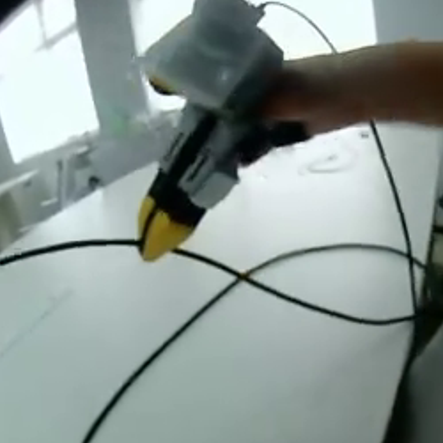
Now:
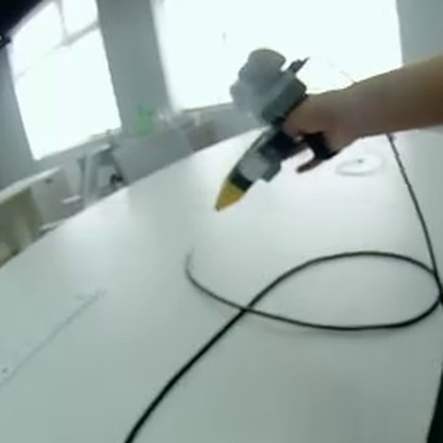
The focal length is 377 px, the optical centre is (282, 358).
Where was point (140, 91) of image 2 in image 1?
[119, 92]
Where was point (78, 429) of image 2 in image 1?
[45, 425]
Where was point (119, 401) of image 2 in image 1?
[84, 396]
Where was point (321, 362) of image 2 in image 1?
[282, 353]
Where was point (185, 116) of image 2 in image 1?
[162, 117]
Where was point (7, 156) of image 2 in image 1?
out of view
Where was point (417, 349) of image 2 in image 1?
[380, 339]
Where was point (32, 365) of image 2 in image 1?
[4, 364]
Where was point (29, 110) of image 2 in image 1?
[9, 113]
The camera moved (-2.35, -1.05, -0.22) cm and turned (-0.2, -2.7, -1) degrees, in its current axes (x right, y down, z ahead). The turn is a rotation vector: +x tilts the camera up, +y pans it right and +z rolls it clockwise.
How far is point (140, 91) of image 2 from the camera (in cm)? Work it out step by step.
Same point in image 1: (119, 92)
Lens distortion: too large to triangulate
Depth by eye ≈ 226.6 cm
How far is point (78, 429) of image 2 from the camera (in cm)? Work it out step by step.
Same point in image 1: (45, 425)
Lens distortion: too large to triangulate
Depth by eye ≈ 38.4 cm
